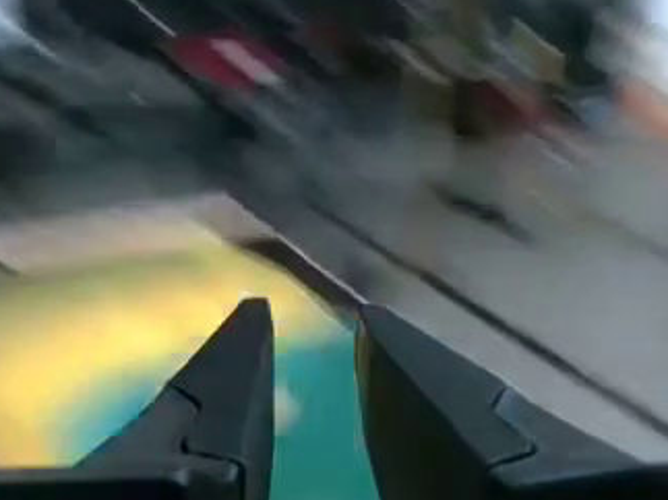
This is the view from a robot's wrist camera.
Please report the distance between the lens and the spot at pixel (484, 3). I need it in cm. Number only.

427.4

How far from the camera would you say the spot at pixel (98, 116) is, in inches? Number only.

131.6

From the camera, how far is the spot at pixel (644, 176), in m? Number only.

4.307

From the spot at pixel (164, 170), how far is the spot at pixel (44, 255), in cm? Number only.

289.5

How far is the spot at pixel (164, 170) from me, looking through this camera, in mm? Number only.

3521

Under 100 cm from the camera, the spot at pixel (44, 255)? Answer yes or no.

Yes

